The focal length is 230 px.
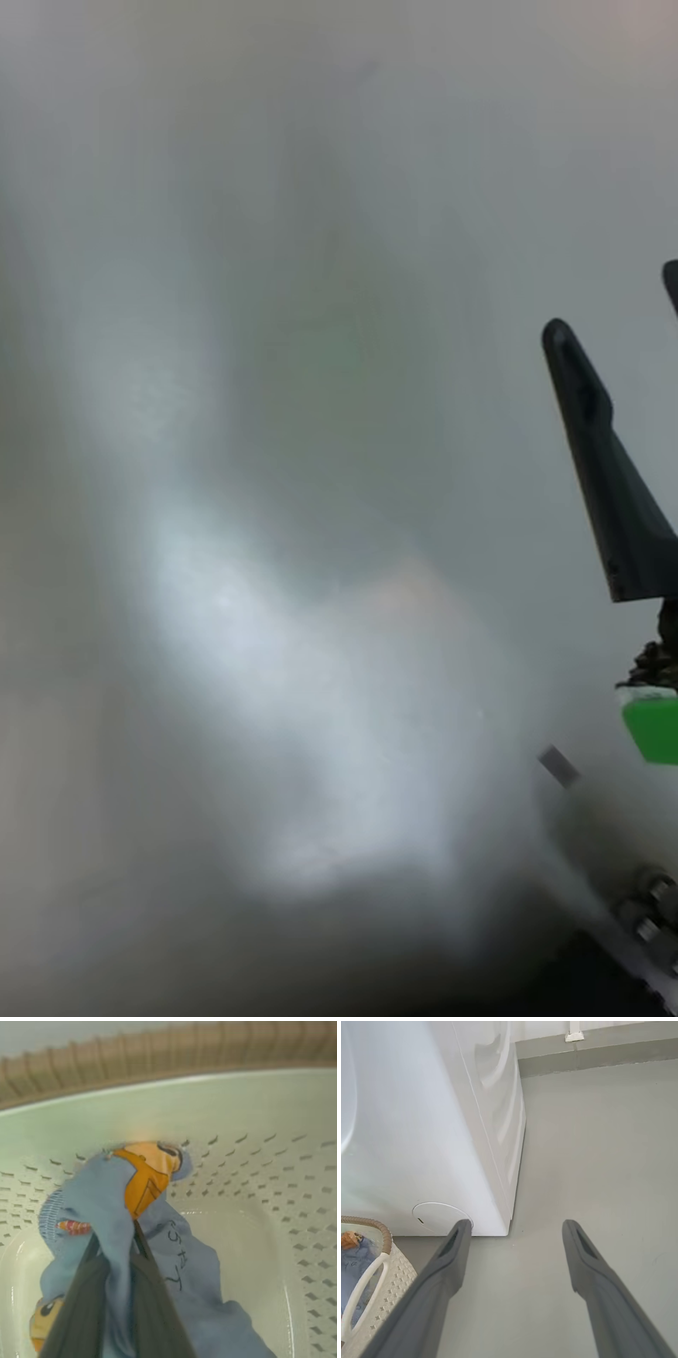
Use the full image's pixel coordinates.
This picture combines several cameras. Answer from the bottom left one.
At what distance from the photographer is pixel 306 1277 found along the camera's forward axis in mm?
172

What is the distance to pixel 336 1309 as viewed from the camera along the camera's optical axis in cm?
15.5

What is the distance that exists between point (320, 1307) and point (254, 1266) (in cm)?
4.6

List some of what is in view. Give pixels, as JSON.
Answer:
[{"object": "clothes", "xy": [106, 1198]}, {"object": "basket", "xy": [59, 1066]}]

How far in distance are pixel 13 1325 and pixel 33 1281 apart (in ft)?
0.130

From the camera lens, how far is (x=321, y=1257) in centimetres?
15.6

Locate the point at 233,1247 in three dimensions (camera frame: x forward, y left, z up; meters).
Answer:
(0.196, -0.051, -0.047)

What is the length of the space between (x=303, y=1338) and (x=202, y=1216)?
0.110m

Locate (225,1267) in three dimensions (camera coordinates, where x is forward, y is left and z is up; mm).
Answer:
(194, -44, -62)

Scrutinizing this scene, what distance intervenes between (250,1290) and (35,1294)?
7.04 inches

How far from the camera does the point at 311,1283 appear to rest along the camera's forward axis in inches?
6.65

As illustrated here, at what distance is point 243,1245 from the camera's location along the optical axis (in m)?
0.196

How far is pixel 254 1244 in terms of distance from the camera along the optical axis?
7.66 inches

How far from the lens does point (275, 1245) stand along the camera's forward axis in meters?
0.188
